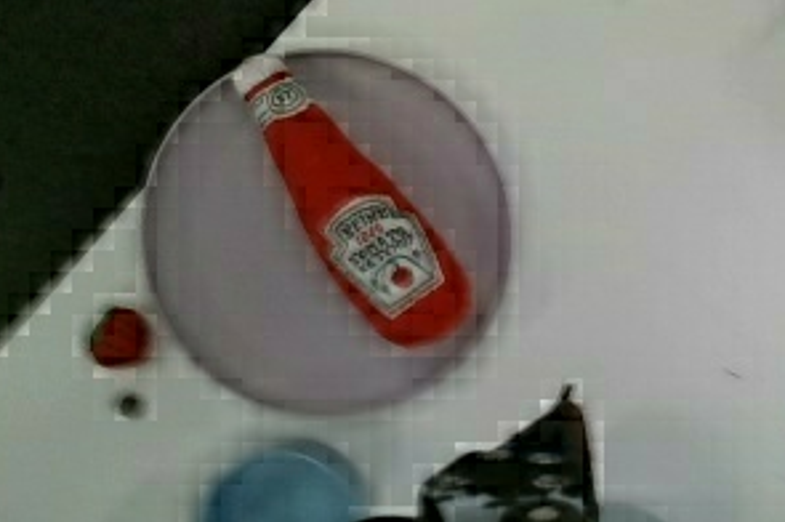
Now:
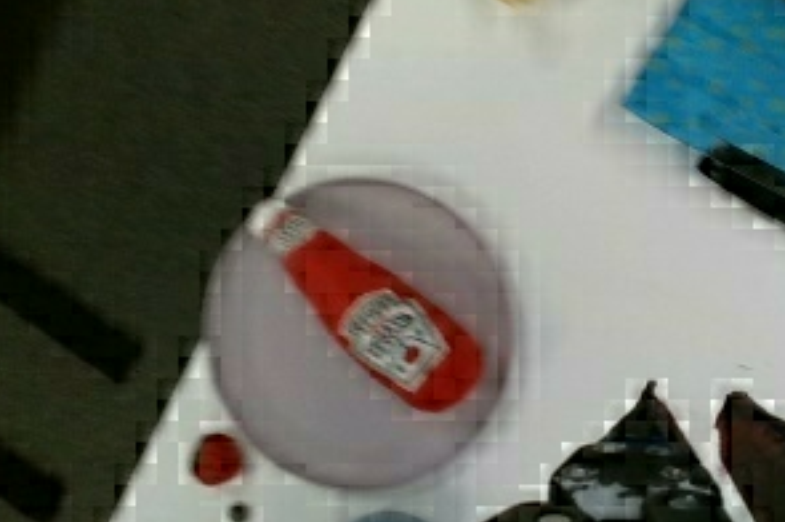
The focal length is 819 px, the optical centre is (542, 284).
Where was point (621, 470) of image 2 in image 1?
on the gripper
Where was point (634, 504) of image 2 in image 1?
on the gripper
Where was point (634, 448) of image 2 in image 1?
on the gripper
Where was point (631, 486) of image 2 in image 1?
on the gripper
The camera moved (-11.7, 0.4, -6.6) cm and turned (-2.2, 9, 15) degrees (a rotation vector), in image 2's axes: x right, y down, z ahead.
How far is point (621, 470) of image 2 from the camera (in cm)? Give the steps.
In image 1: it moves with the camera, so can't triangulate
Depth by eye ≈ 13.4 cm
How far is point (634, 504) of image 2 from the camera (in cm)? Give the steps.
In image 1: it moves with the camera, so can't triangulate
Depth by eye ≈ 11.8 cm
